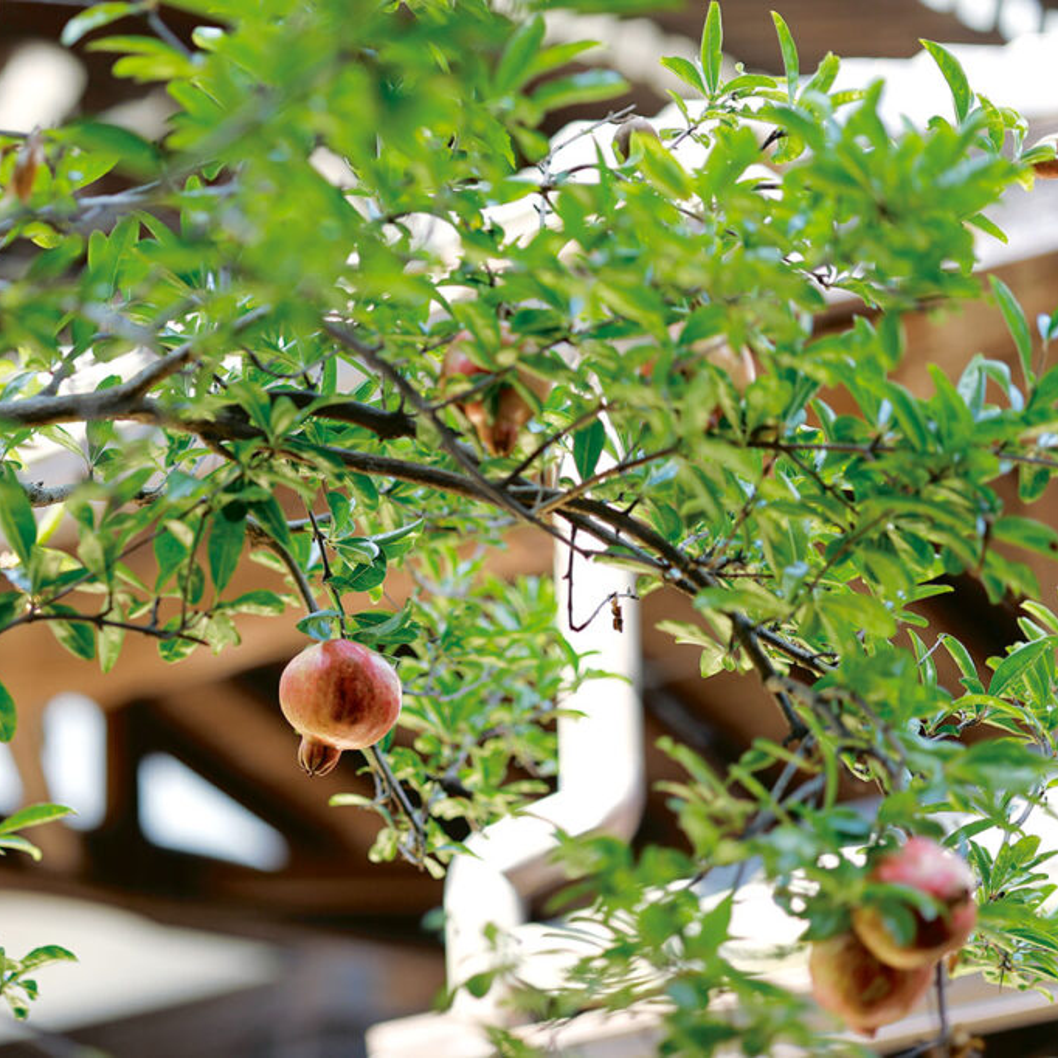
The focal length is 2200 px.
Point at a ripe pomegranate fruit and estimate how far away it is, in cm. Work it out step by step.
Location: (338, 701)
Opposite edges: (304, 770), (366, 647)
Size in the image = √((366 - 304)² + (770 - 647)²) = 138 px
Actual size ≈ 9.2 cm
Distance = focal length · actual size / size in the image = 2200 · 9.2 / 138 = 146.7 cm
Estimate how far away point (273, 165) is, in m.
1.090
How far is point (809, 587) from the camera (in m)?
1.344
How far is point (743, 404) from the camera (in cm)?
127.9
